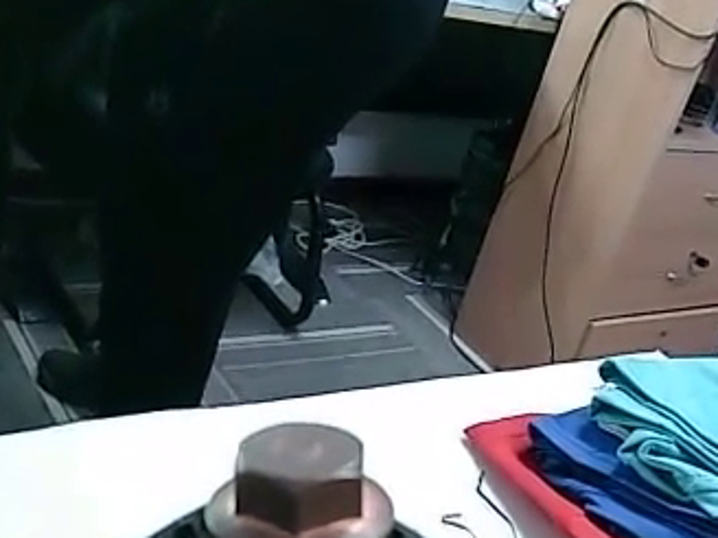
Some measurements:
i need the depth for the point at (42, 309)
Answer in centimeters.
Roughly 219.9 centimeters.
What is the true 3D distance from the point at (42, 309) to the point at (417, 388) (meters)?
Approximately 1.673 meters.
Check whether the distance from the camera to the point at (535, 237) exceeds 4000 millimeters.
Nope.
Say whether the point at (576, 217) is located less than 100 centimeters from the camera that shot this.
Nope.
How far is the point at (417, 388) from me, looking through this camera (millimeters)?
I'd estimate 703 millimeters.
